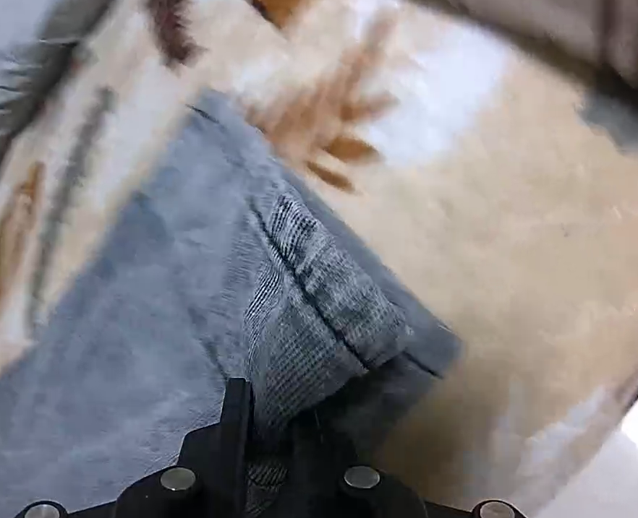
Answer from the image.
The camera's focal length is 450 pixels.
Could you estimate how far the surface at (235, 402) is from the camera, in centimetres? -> approx. 10.4 centimetres
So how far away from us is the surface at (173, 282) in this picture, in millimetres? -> approx. 171 millimetres
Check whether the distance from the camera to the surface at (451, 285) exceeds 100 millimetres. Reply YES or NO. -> YES
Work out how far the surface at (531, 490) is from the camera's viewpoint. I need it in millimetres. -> approx. 113 millimetres
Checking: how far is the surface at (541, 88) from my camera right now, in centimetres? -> approx. 13.9 centimetres
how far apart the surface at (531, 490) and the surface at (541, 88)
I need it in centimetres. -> approx. 13.4 centimetres
